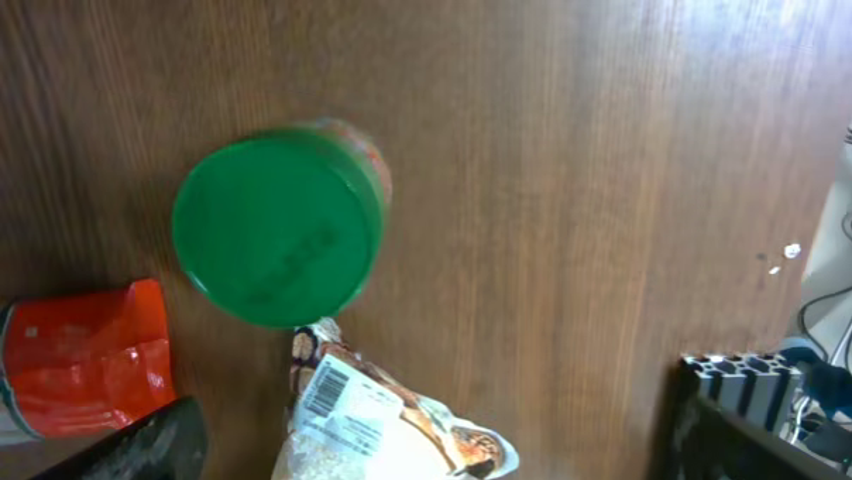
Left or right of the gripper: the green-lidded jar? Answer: Left
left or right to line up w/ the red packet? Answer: Left
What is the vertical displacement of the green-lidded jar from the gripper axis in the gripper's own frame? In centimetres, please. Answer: Up: 1.7 cm
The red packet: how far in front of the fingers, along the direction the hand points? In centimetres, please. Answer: 10.9 cm
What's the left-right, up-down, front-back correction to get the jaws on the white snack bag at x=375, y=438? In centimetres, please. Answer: Left: 3.7 cm, then down: 11.1 cm, then forward: 10.0 cm
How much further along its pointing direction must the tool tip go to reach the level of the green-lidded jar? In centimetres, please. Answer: 6.8 cm
